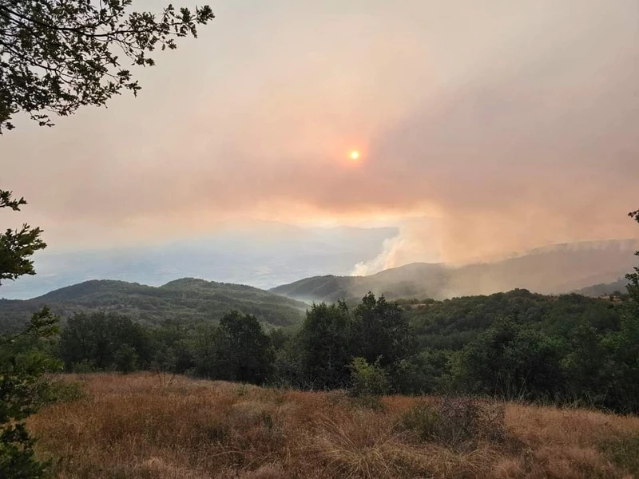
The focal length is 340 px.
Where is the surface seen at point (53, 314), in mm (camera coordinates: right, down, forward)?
(-2867, 804, 3654)

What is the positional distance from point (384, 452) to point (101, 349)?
4780cm

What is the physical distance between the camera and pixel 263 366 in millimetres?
38656

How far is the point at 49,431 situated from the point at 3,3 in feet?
23.3

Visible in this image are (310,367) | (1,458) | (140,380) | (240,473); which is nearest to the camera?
(1,458)

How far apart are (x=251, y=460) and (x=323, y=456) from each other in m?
1.22

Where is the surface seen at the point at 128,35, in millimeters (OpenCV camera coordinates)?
(-2218, -2366, 3936)

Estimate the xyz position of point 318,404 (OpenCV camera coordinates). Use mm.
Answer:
(-33, 4566, 9398)

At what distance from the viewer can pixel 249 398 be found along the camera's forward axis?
9.84 meters

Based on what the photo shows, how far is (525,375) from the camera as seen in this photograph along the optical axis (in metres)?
24.1

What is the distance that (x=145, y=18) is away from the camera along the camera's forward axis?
3.89 metres

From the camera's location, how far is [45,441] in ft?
19.9

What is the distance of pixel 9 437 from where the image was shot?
122 inches

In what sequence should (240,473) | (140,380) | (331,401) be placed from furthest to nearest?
(140,380) → (331,401) → (240,473)

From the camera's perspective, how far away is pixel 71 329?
1735 inches

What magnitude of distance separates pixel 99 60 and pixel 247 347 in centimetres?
3797

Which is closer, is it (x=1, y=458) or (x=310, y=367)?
(x=1, y=458)

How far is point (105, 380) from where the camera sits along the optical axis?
21.2 m

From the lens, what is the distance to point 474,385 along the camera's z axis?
2484 centimetres

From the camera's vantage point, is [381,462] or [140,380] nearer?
[381,462]

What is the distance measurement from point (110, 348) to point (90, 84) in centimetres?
4781

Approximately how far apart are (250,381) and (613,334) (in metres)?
34.7

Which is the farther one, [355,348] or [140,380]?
[355,348]
